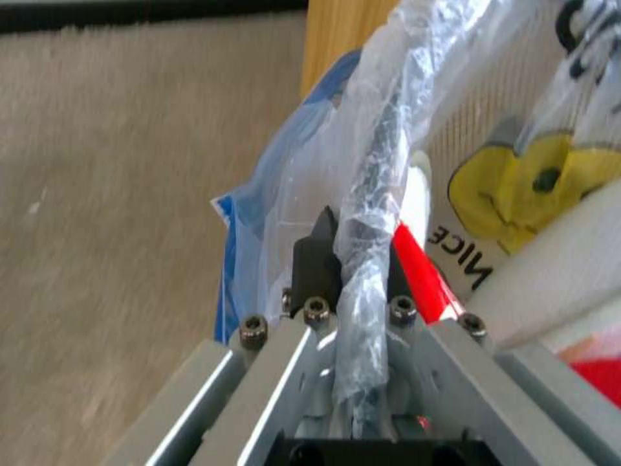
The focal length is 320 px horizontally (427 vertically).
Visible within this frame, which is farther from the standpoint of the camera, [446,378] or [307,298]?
[307,298]

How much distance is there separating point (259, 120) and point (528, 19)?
533mm

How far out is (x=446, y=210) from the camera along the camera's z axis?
19.4cm

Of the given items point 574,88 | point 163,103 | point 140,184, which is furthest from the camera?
point 163,103

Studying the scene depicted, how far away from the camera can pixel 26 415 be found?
0.363m

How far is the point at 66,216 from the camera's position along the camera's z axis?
0.478 meters

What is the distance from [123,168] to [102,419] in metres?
0.303

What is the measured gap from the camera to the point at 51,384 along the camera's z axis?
38.0 cm

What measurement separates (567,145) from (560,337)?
0.074 metres

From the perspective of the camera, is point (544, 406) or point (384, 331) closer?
point (544, 406)

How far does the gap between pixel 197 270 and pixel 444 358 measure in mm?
441

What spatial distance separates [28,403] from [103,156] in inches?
11.85

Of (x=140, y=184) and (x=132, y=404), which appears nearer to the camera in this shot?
(x=132, y=404)

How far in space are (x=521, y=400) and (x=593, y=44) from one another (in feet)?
0.451

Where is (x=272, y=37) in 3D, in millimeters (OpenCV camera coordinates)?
(-88, -354, 751)

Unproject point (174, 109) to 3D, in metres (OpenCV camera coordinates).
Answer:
(-0.260, -0.182, 0.606)

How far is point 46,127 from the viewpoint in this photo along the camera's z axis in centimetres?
54.5

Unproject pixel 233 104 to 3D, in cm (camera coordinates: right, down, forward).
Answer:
(-15.4, -19.8, 63.4)

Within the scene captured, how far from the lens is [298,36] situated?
768 millimetres

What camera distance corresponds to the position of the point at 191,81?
0.645 meters

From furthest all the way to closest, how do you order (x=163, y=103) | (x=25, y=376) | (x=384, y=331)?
(x=163, y=103)
(x=25, y=376)
(x=384, y=331)

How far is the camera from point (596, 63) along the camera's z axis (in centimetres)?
13.8

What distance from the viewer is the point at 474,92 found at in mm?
156
